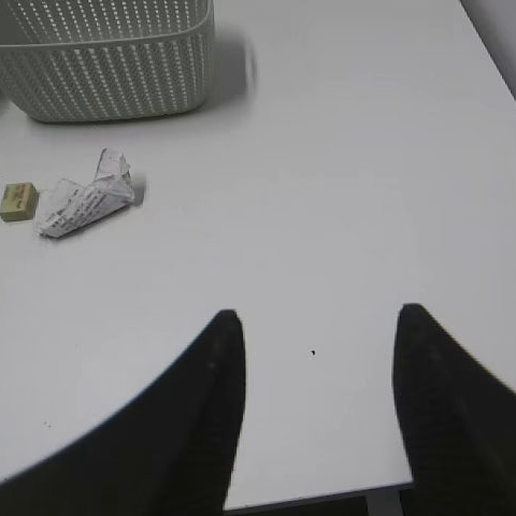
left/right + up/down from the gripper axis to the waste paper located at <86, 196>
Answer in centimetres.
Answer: 17.8 centimetres to the left and 6.8 centimetres down.
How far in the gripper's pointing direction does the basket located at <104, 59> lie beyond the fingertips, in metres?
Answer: About 0.360 metres.
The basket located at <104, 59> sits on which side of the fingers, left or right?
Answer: Left.
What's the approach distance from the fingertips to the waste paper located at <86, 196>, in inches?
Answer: About 11.7 inches.
